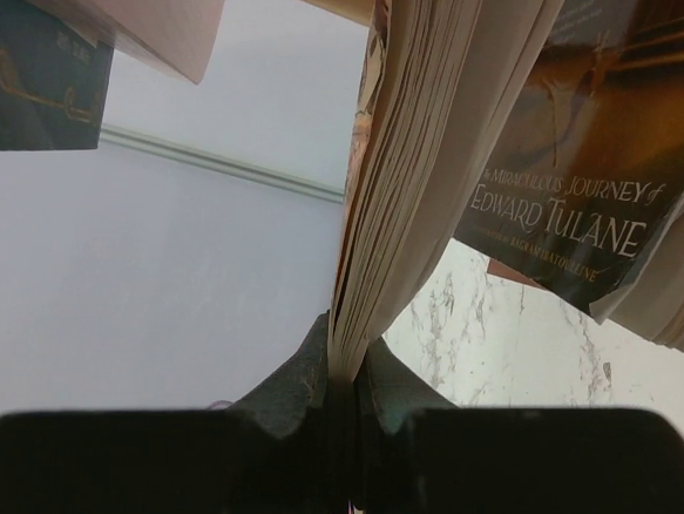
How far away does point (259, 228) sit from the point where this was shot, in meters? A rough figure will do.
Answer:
1.04 meters.
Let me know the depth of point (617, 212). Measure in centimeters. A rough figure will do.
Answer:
11 centimeters.
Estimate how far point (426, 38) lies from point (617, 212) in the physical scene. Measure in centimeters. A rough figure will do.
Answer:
7 centimeters.
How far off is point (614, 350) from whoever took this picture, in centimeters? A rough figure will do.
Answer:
36 centimeters.
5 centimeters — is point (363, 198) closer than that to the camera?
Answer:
Nope.
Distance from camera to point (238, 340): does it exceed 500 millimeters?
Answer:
Yep.
